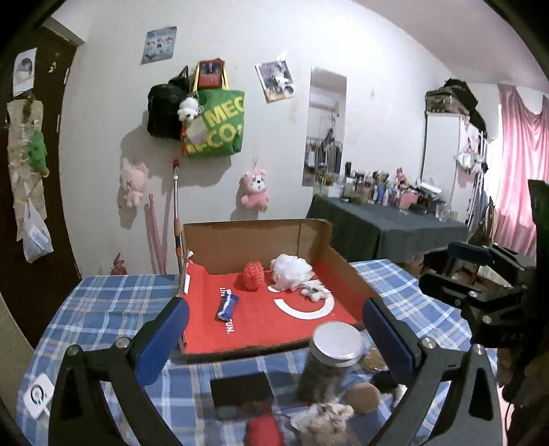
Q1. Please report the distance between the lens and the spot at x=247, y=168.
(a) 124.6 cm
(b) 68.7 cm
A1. (a) 124.6 cm

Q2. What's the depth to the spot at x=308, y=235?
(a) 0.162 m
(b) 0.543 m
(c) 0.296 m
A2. (b) 0.543 m

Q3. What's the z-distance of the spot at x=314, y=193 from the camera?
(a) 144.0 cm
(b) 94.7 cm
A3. (a) 144.0 cm

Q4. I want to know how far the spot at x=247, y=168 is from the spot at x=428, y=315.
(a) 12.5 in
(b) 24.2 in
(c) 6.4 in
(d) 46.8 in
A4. (d) 46.8 in

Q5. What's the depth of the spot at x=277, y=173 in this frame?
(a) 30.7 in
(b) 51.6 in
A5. (b) 51.6 in

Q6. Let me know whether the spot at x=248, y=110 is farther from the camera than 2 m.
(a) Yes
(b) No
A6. (b) No

